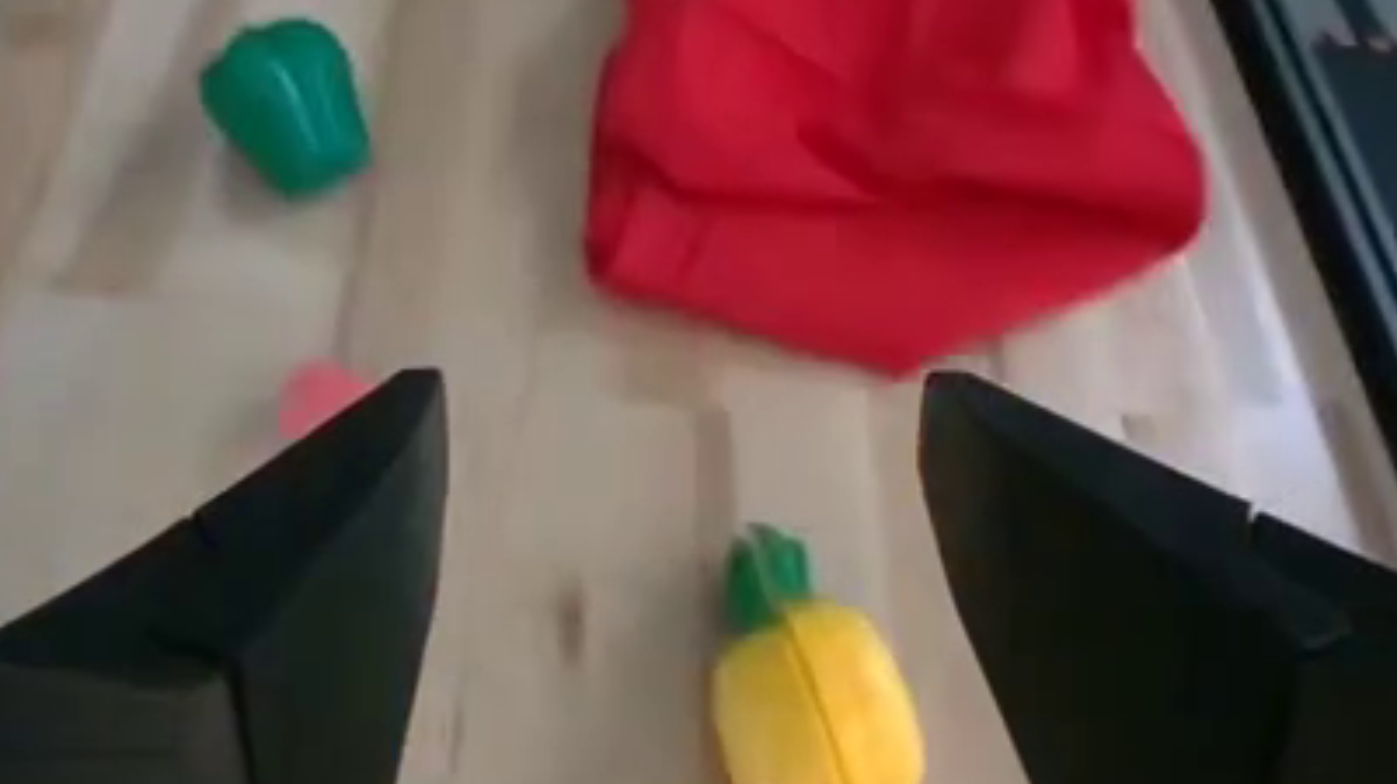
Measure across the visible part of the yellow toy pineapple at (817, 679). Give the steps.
True span ≈ 4.5 cm
Opposite edges: (714, 707), (892, 659)
Apparent span = sqrt((892 - 714)^2 + (707 - 659)^2) = 184 px
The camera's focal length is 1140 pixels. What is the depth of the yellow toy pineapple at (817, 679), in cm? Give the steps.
Depth = focal length * true span / apparent span = 1140 * 4.5 / 184 = 27.9 cm
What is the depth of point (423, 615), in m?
0.10
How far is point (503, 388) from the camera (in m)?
0.34
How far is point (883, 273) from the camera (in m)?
0.38
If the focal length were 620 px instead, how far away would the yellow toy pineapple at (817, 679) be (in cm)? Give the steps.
Depth = focal length * true span / apparent span = 620 * 4.5 / 184 = 15.2 cm
